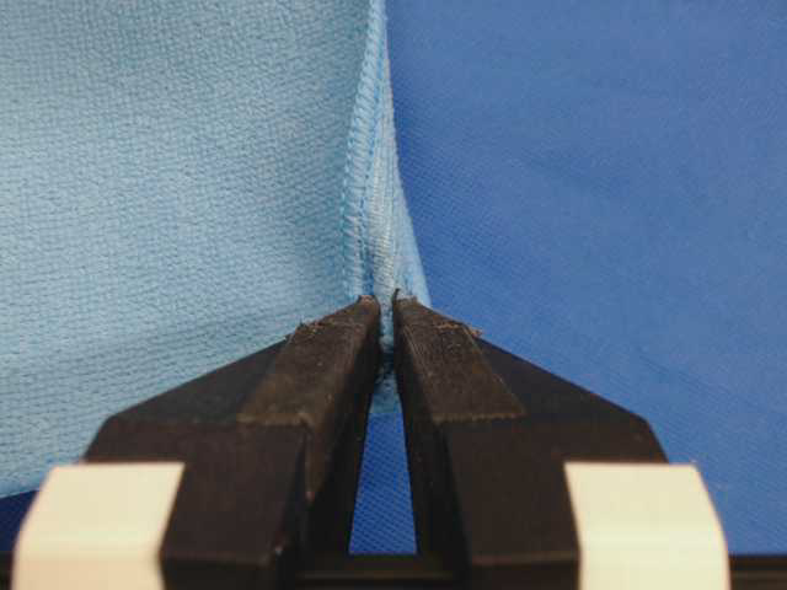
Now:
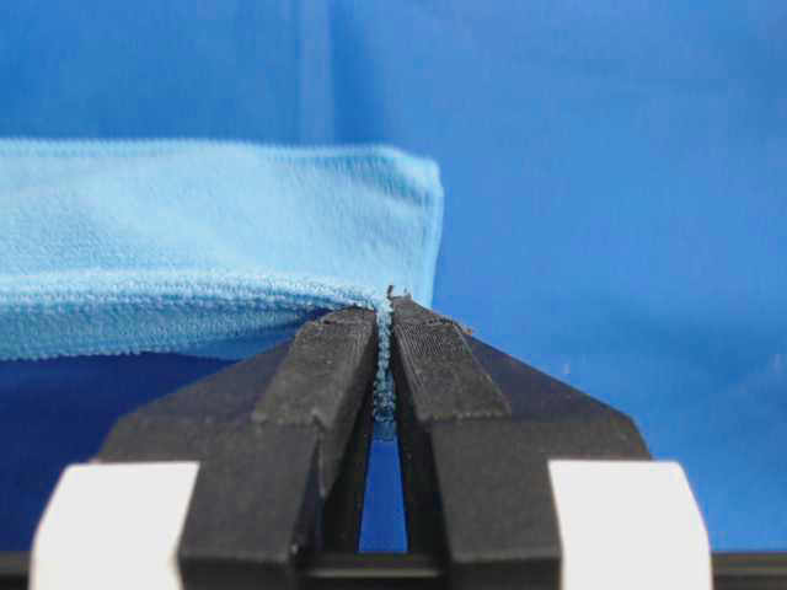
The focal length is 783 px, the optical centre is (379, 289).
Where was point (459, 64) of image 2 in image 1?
out of view
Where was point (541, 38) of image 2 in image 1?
out of view
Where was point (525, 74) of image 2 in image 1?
out of view
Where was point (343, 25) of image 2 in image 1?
out of view
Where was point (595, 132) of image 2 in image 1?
out of view
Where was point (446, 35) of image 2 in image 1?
out of view
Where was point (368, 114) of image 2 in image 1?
out of view
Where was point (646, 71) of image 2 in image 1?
out of view
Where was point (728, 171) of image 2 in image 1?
out of view
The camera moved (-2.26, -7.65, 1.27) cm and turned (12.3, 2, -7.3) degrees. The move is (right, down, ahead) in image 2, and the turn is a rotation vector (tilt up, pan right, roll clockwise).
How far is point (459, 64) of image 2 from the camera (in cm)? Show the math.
In image 1: out of view, so can't triangulate
Depth ≈ 26.0 cm
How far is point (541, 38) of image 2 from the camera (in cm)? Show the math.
In image 1: out of view, so can't triangulate
Depth ≈ 26.8 cm
